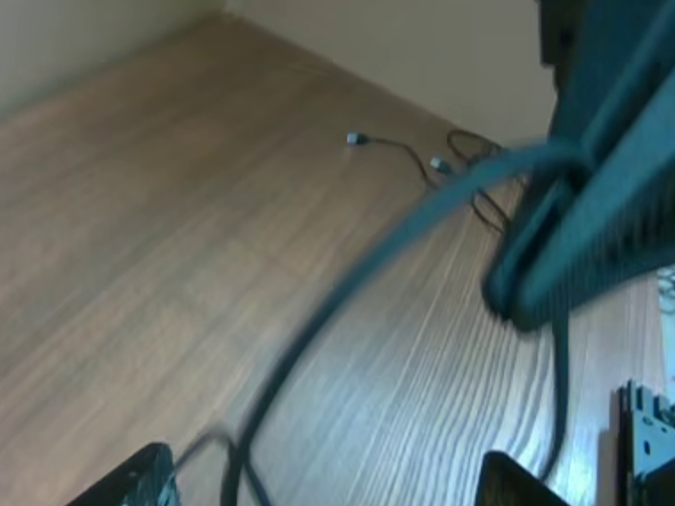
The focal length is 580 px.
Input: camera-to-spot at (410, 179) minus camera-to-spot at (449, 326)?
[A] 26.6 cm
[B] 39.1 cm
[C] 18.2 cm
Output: C
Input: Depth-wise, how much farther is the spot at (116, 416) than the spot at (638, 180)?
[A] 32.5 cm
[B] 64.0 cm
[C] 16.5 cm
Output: A
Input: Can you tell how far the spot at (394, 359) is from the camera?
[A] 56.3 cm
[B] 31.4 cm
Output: A
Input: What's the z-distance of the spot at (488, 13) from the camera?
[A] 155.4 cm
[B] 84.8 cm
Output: B
